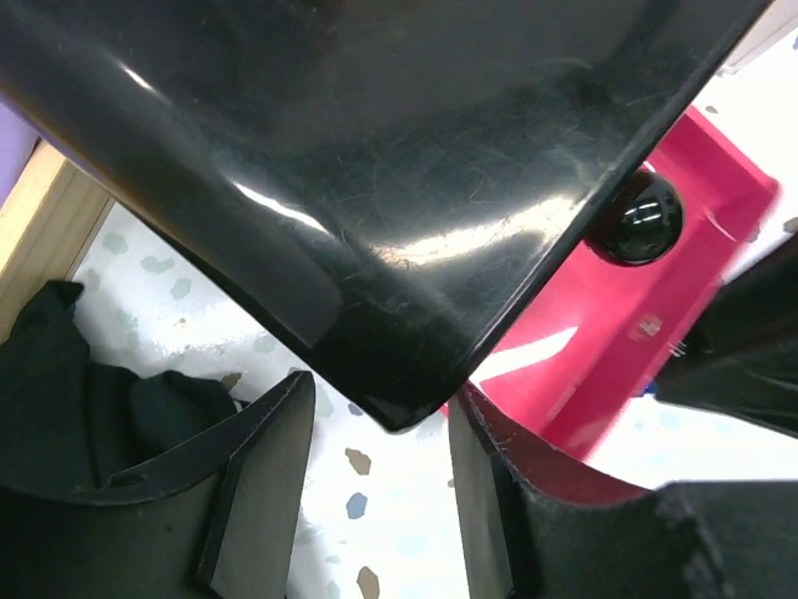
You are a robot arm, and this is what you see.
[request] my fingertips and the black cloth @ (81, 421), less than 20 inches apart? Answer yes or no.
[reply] yes
